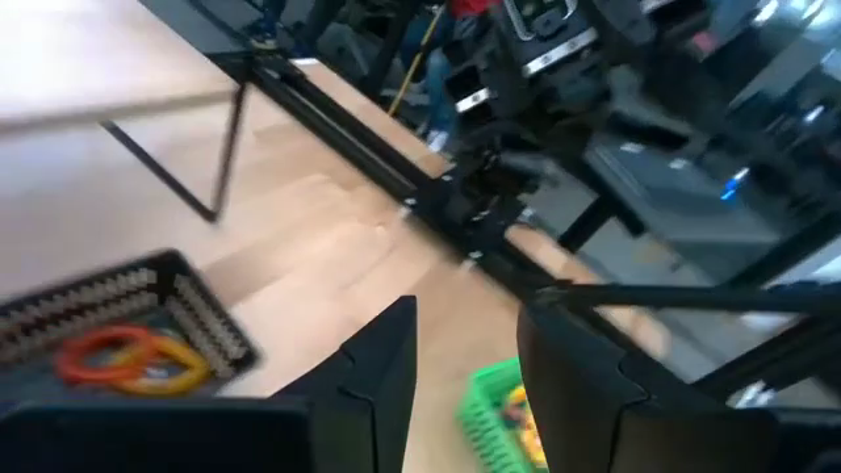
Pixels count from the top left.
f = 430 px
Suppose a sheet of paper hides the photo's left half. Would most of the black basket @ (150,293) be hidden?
yes
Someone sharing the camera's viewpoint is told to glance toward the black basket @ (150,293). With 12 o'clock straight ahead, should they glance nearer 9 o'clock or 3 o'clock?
9 o'clock
